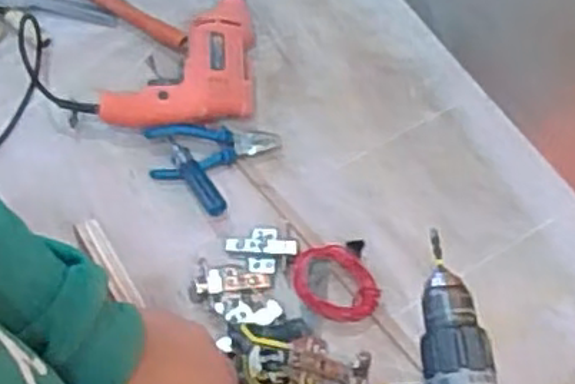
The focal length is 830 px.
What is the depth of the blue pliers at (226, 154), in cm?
98.6
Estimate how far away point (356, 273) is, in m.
0.888
